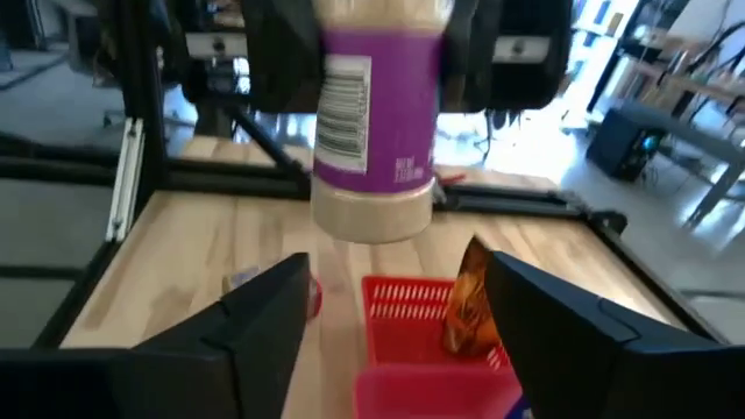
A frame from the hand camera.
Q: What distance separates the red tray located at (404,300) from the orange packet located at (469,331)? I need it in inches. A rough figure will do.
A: approx. 3 inches
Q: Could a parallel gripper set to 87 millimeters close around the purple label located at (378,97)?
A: yes
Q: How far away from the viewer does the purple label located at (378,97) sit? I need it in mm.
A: approx. 106 millimeters
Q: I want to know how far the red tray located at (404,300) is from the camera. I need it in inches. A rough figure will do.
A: approx. 16 inches
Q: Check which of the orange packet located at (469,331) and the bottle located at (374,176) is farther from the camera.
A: the orange packet
